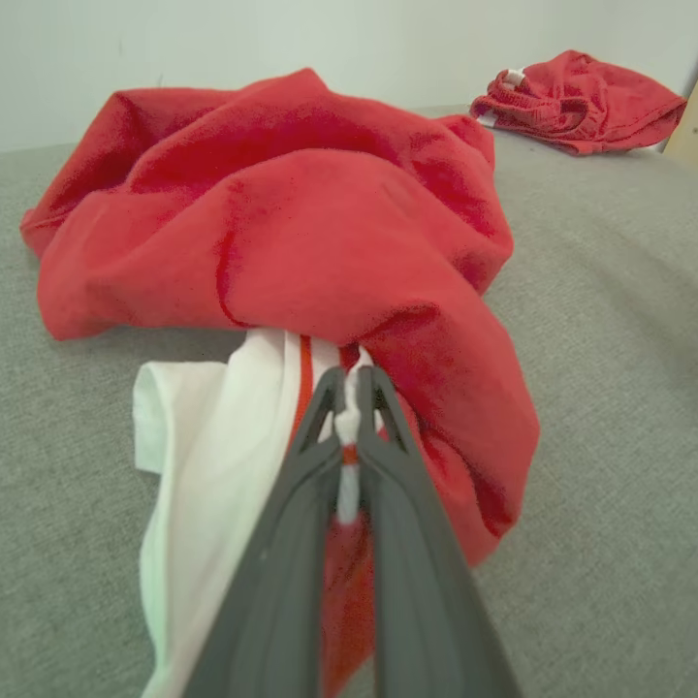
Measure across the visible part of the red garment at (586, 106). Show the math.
True size ≈ 17.3 cm
Endpoints: (497, 76), (669, 134)
Size in the image = √((669 − 497)² + (134 − 76)²) = 182 px
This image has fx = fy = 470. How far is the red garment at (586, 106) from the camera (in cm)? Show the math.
Distance = focal length × true size / size in the image = 470 × 17.3 / 182 = 44.7 cm
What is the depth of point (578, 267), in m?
0.263
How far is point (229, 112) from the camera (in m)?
0.171
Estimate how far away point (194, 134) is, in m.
0.171
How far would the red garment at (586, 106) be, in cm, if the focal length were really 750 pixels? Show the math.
Distance = focal length × true size / size in the image = 750 × 17.3 / 182 = 71.3 cm
